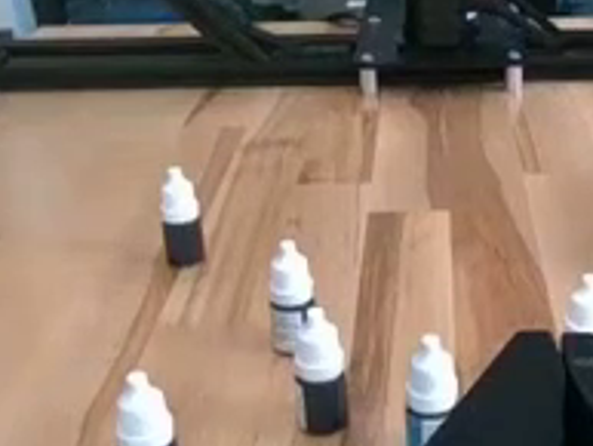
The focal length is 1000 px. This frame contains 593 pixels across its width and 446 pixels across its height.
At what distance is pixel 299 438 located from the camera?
376 mm

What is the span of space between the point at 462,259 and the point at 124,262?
0.17 metres

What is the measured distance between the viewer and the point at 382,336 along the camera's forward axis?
43.2cm

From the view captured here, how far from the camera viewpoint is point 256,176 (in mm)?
606

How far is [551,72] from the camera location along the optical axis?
28.78 inches

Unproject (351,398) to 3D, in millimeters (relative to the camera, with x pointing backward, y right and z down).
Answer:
(-395, 23, 69)

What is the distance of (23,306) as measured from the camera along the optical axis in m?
0.49

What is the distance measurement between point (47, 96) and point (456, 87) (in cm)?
30.1

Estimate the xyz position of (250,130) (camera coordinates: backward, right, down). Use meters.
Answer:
(-0.679, -0.027, -0.062)

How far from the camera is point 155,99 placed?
2.447 feet

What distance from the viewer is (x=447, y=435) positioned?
77 mm

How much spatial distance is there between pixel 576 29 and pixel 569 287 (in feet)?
1.29

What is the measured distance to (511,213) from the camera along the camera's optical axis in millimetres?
530

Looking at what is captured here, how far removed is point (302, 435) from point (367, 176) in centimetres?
24.4

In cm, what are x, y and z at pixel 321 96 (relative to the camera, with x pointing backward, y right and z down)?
(-72.9, 2.1, -9.2)

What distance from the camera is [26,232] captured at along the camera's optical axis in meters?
0.56
